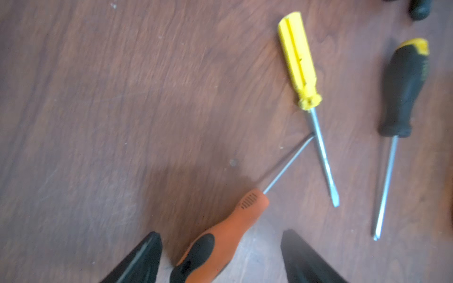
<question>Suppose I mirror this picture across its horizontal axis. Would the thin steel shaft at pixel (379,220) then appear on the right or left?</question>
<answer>right</answer>
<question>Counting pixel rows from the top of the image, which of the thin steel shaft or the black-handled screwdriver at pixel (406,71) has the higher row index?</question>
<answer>the thin steel shaft</answer>
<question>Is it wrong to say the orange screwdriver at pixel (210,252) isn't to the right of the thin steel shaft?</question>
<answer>no</answer>
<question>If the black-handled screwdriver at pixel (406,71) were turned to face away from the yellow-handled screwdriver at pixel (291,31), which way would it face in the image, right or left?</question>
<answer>right</answer>
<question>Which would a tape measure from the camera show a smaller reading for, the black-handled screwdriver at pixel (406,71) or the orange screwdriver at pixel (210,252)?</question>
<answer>the orange screwdriver</answer>
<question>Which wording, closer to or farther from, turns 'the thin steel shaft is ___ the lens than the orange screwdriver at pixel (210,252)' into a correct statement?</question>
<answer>farther from</answer>
